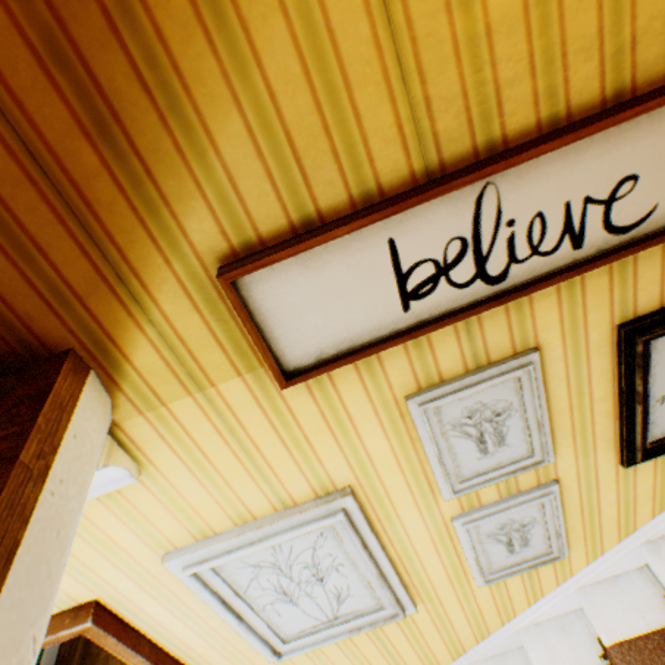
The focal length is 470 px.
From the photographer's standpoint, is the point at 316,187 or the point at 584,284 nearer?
the point at 316,187

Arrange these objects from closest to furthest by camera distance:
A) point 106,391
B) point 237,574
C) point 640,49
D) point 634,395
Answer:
1. point 640,49
2. point 106,391
3. point 634,395
4. point 237,574

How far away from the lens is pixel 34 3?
798 mm

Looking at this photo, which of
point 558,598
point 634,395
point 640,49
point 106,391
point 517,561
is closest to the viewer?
point 640,49

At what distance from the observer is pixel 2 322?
3.84ft

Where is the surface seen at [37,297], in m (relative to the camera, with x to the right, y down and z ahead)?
(-0.74, -0.09, 1.15)

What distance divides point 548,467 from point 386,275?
3.92 feet

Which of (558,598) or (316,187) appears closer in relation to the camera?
(316,187)

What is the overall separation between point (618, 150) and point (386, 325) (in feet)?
2.40

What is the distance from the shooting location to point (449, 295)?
1326 mm

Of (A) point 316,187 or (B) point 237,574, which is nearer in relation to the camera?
(A) point 316,187

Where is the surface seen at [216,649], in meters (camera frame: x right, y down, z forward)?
(-0.55, 1.46, 2.35)

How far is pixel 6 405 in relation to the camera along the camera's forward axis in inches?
44.8

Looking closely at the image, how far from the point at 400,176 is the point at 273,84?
37 centimetres

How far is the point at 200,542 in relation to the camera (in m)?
1.83

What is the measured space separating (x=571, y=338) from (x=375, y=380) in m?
0.65

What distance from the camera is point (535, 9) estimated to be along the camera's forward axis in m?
0.95

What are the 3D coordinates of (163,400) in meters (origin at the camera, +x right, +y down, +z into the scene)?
(-0.50, 0.19, 1.41)

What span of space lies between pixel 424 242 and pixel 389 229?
0.11 metres

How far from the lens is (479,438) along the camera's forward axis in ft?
5.73

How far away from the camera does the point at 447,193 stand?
1111 millimetres

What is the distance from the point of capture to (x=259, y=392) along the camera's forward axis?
1459 millimetres

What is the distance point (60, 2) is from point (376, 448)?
151 centimetres
